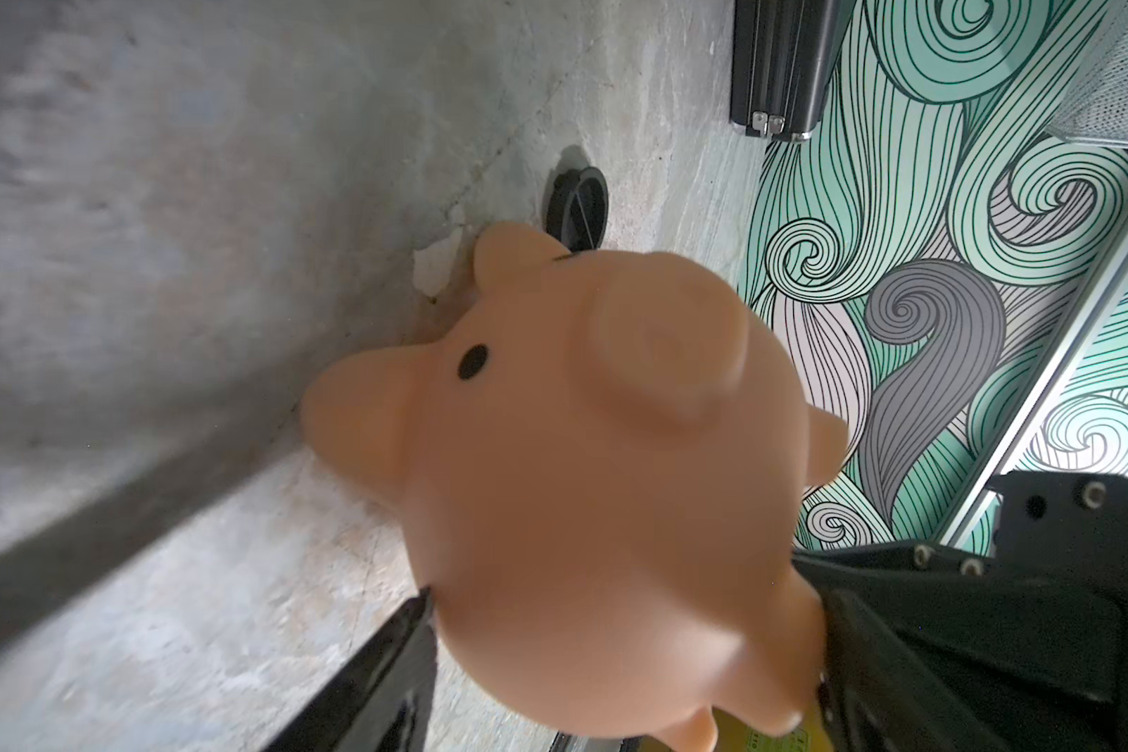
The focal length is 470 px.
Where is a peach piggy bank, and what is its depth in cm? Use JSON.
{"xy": [591, 451], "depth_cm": 8.3}
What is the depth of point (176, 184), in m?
0.072
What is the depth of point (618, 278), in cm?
9.3
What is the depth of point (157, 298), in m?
0.073
